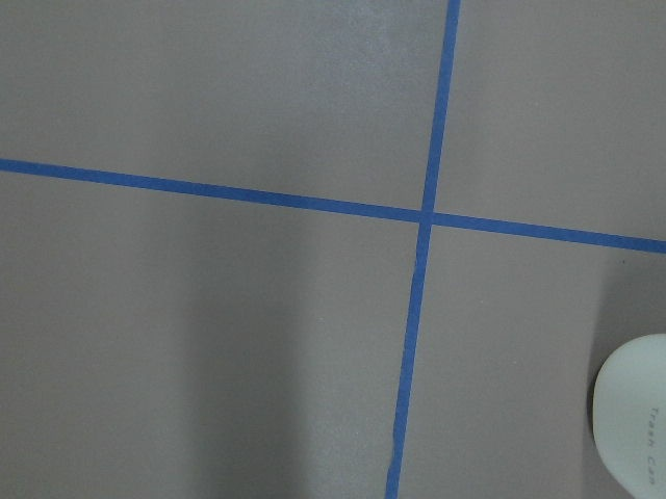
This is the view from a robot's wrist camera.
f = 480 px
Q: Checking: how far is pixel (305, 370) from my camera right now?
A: Depth: 0.393 metres.
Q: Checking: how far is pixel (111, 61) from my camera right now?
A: Depth: 0.398 metres.
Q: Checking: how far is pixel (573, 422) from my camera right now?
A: Depth: 0.390 metres.
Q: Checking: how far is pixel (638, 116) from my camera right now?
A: Depth: 0.392 metres.
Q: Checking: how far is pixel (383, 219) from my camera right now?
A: Depth: 0.394 metres.
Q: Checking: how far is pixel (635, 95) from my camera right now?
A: Depth: 0.393 metres.
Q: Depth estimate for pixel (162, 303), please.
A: The camera is 0.395 metres from pixel (162, 303).
